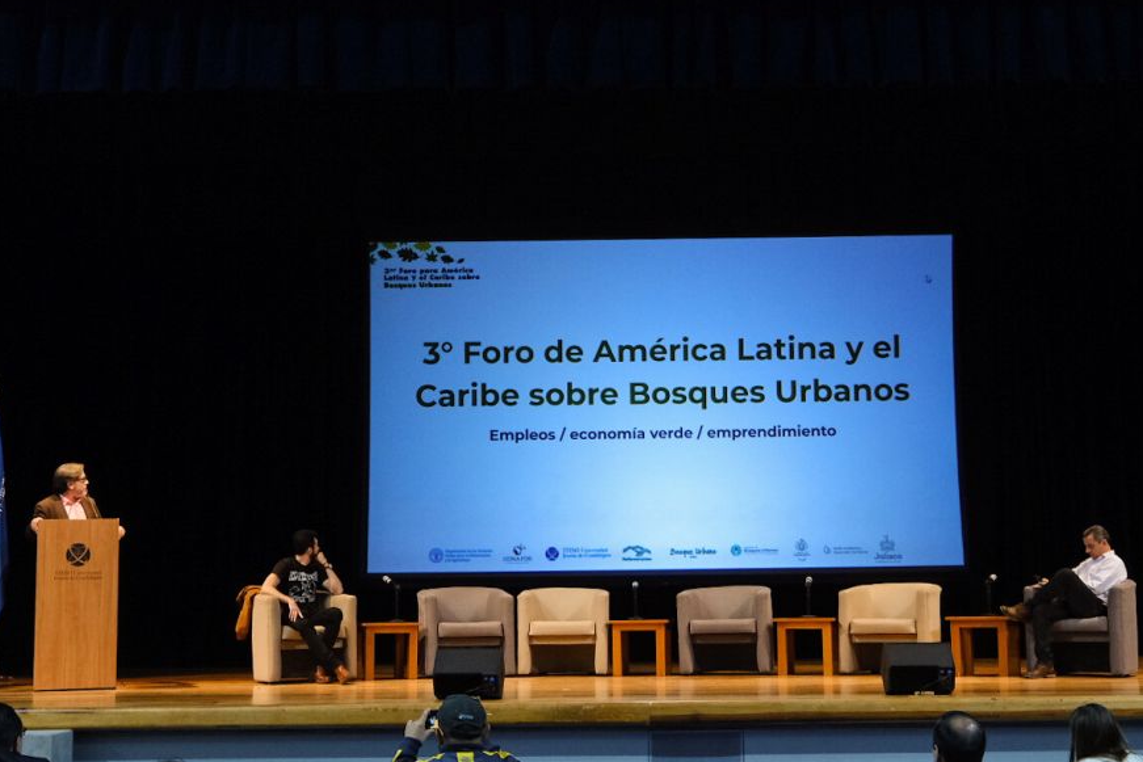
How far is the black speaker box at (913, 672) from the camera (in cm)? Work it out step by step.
Edges: (880, 669), (955, 669)
Actual span ≈ 34.6 cm
Span in the image = 955 − 880 = 75 px
Focal length ≈ 1560 px
Depth = focal length × actual span ÷ span in the image = 1560 × 34.6 ÷ 75 = 719.7 cm
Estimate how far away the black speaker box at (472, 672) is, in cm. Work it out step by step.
Edges: (432, 672), (504, 672)
Actual span ≈ 33.6 cm
Span in the image = 504 − 432 = 72 px
Depth = focal length × actual span ÷ span in the image = 1560 × 33.6 ÷ 72 = 728.0 cm
